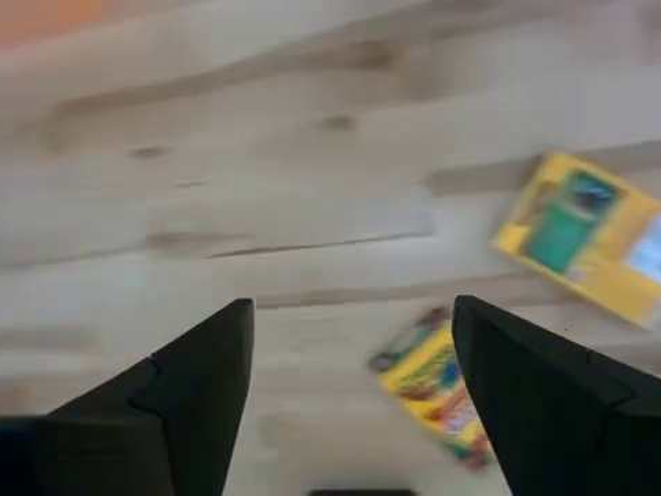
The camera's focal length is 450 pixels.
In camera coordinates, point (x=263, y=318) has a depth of 34.5 centimeters.
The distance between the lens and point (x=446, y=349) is 31.3 centimeters.
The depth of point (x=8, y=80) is 33.8 centimeters.
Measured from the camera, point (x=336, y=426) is 35.3 centimeters away.
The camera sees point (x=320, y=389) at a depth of 34.9 centimeters.
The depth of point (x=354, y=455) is 35.6 centimeters.
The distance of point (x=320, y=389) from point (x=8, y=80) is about 33.8 centimeters.
